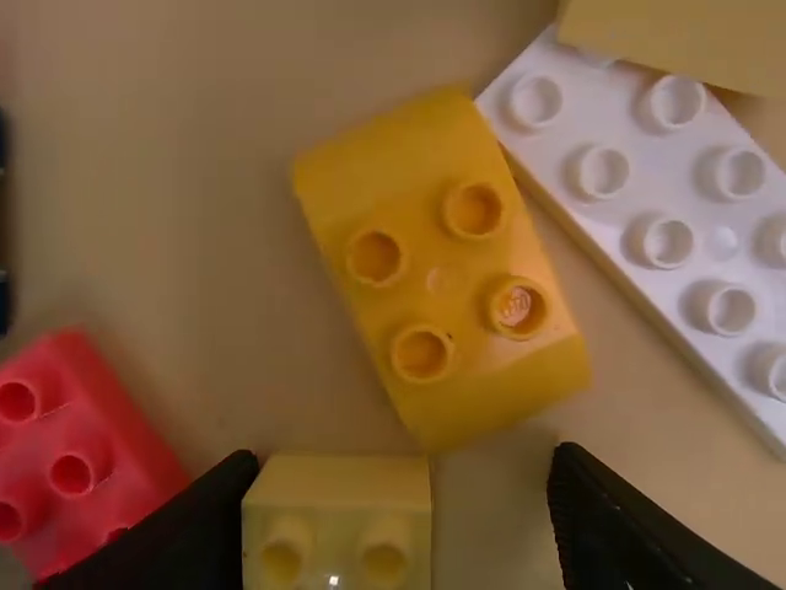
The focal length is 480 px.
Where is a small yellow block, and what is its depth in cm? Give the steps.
Location: (338, 509)
Edge pixels: (242, 522), (431, 522)
Apparent size = 431 − 242 = 189 px
Real size ≈ 3.2 cm
Depth = focal length × real size / apparent size = 480 × 3.2 / 189 = 8.1 cm
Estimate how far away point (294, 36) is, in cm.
9.2
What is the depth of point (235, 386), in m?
0.100
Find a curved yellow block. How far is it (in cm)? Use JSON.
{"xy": [436, 263], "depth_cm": 7.7}
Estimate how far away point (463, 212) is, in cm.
7.7
